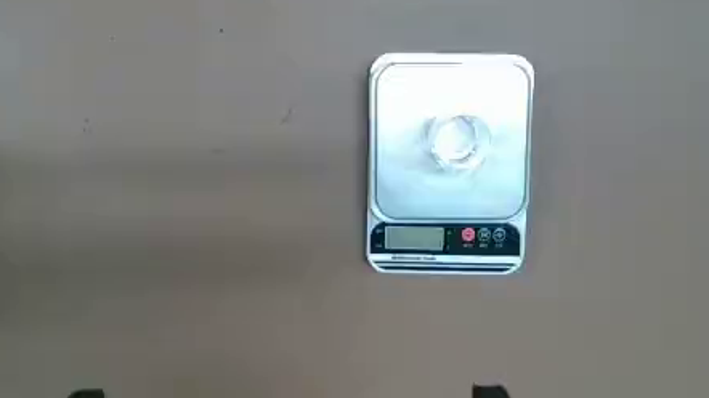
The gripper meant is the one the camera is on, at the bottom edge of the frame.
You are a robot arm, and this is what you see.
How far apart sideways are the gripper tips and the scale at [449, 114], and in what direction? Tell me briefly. 113 millimeters to the right, approximately.
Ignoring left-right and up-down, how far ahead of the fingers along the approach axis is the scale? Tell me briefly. Still 402 millimeters.
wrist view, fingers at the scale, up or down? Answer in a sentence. The gripper should go up.
